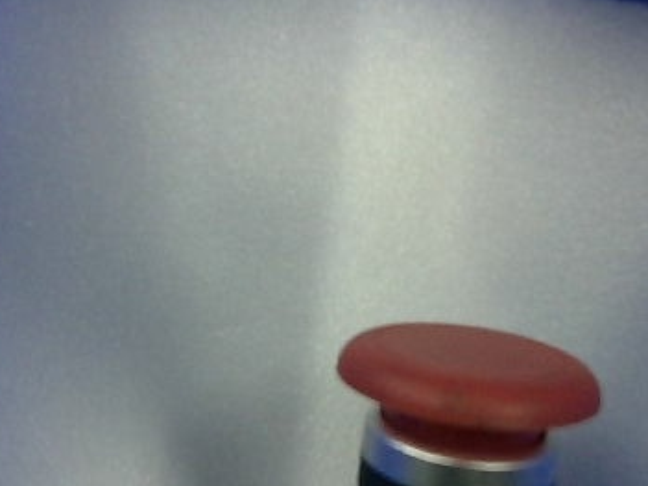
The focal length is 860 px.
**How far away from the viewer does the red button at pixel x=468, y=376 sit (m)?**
roughly 0.135 m

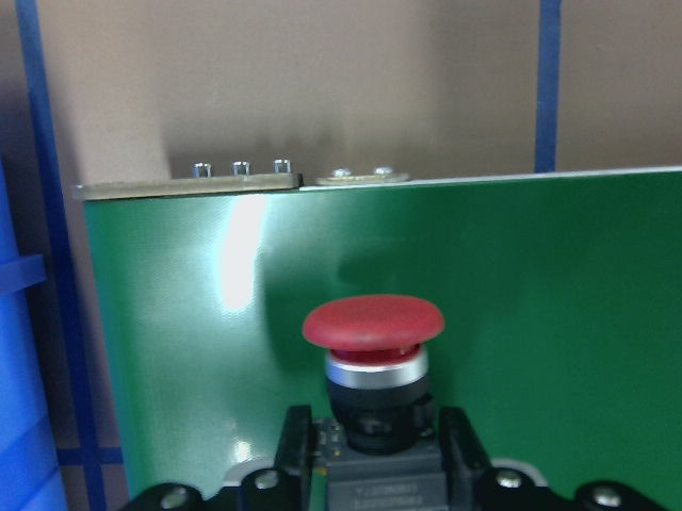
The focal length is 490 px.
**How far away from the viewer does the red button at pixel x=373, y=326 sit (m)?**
roughly 0.134 m

